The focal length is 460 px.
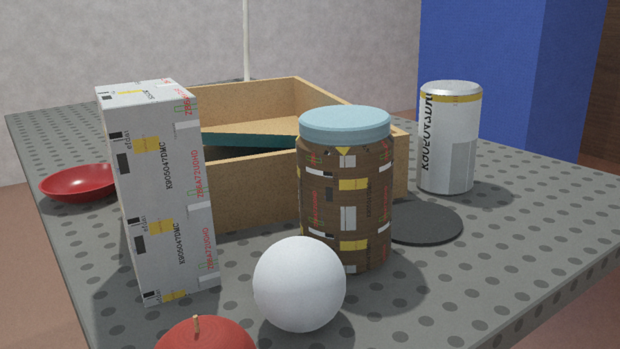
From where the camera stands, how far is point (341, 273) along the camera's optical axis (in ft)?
1.04

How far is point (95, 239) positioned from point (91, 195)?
0.08 metres

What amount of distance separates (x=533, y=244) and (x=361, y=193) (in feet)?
0.61

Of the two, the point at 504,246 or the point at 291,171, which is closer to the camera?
the point at 504,246

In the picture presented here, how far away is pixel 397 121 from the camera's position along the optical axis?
0.82 meters

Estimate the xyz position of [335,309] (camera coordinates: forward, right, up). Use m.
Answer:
(0.313, 0.017, -0.091)

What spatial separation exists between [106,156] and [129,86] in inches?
14.88

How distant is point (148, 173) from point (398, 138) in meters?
0.28

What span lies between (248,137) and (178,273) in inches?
8.67

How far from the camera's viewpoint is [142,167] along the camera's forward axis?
0.33 meters

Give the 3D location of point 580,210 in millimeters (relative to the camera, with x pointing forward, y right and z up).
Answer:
(486, 284, -37)

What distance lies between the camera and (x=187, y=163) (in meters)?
0.34

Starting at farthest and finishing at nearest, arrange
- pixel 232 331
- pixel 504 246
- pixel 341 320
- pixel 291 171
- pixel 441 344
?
pixel 291 171 → pixel 504 246 → pixel 341 320 → pixel 441 344 → pixel 232 331

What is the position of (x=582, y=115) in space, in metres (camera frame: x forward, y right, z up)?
(2.250, 1.329, 0.288)

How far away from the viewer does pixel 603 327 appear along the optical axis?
1.49 meters

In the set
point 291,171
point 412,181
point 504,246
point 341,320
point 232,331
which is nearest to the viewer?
point 232,331

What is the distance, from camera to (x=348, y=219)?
368 mm

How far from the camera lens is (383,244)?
0.39m

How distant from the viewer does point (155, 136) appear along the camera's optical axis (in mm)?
323

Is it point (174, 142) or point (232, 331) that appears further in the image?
point (174, 142)

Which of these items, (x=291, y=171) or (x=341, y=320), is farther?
(x=291, y=171)

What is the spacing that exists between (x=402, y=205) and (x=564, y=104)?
1.96 m

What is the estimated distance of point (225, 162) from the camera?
44.6cm
